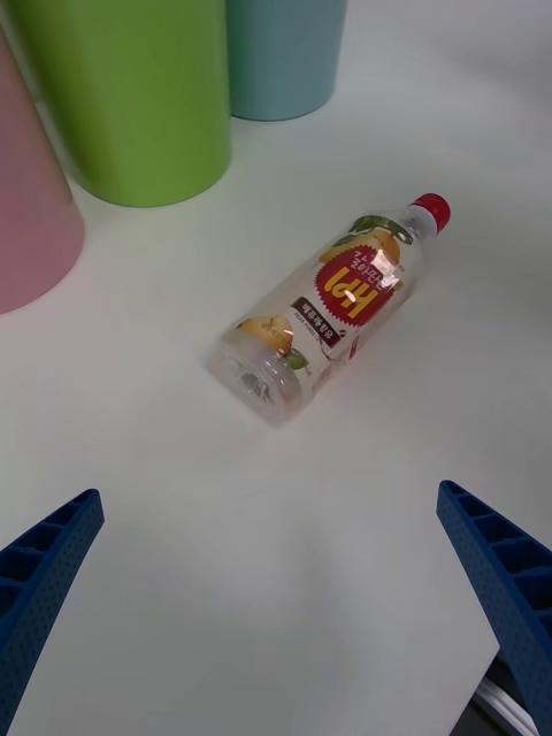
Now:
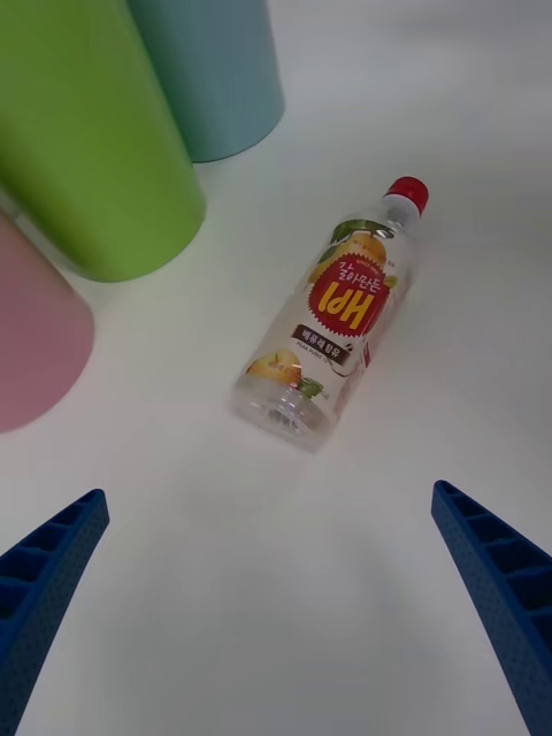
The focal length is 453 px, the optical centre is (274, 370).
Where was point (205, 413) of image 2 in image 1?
[177, 359]
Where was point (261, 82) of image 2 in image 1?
[321, 58]
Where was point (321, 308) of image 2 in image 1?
[326, 288]
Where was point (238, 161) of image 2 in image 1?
[274, 129]
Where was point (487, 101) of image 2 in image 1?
[521, 153]
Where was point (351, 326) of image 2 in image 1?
[350, 314]
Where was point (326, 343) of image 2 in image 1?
[322, 322]
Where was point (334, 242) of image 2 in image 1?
[353, 231]
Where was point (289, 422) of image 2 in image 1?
[261, 390]
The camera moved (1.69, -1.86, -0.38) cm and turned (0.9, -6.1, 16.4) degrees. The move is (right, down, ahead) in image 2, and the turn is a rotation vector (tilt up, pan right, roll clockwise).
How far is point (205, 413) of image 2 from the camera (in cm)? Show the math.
Same point in image 1: (177, 359)
Lens distortion: small
Without the rotation = (177, 359) rotated by (-0.9, 6.1, -16.4) degrees = (228, 387)
Shift in y = 387 − 413 = -26 px
Pixels from centre = 387 − 370 = 17 px
Depth = (focal length × move down − pixels from centre × move ahead) ÷ shift = (453 × (-1.86) − 17 × (-0.38)) ÷ (-26) = (-842.58 − (-6.46)) ÷ (-26) = -836.12 ÷ (-26) = 32.2 cm
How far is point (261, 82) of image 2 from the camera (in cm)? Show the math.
Same point in image 1: (321, 58)
Lens distortion: small
Without the rotation = (321, 58) rotated by (-0.9, 6.1, -16.4) degrees = (280, 59)
Shift in y = 59 − 82 = -23 px
Pixels from centre = 59 − 370 = -311 px
Depth = (focal length × move down − pixels from centre × move ahead) ÷ shift = (453 × (-1.86) − (-311) × (-0.38)) ÷ (-23) = (-842.58 − 118.18) ÷ (-23) = -960.76 ÷ (-23) = 41.8 cm
